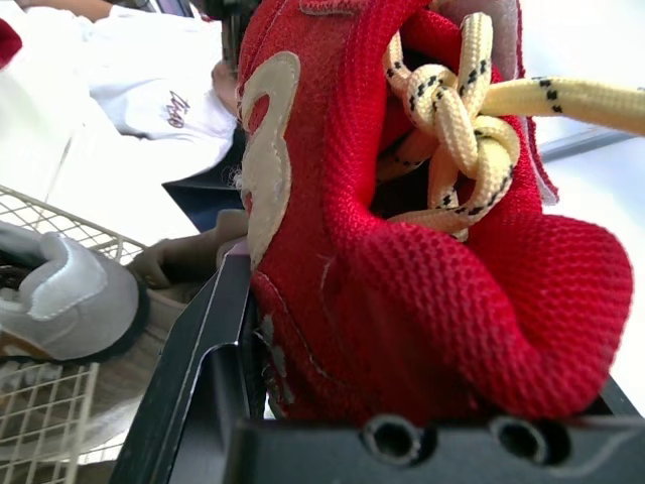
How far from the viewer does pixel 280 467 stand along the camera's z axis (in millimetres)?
48

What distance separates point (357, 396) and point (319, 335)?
0.037 feet

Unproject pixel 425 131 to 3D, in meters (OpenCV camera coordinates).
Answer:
(0.016, -0.018, 0.063)

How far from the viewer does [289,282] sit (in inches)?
2.71

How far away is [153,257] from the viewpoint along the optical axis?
9.42 inches

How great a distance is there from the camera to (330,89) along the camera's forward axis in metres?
0.066

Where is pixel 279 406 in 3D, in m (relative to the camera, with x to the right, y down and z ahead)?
(-0.008, 0.032, 0.076)

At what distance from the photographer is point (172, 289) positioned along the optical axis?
0.233 metres

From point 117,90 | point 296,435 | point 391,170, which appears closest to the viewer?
point 296,435

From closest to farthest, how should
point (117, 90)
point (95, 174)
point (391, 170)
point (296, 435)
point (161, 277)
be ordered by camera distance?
point (296, 435) < point (391, 170) < point (161, 277) < point (95, 174) < point (117, 90)

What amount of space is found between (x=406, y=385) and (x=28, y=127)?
57.9 cm

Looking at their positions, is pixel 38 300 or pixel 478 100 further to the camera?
pixel 38 300

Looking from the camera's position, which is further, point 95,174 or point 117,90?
point 117,90

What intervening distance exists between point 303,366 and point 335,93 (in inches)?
1.79

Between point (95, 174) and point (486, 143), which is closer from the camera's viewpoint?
point (486, 143)

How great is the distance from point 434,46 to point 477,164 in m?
0.024

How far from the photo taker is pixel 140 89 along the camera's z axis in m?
0.823

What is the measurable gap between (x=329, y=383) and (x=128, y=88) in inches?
36.29

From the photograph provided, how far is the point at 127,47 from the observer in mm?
841

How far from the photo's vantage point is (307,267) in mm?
65

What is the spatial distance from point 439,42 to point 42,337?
189 mm

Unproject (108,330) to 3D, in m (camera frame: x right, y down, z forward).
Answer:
(-0.104, 0.043, 0.191)

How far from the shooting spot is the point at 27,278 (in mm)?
162
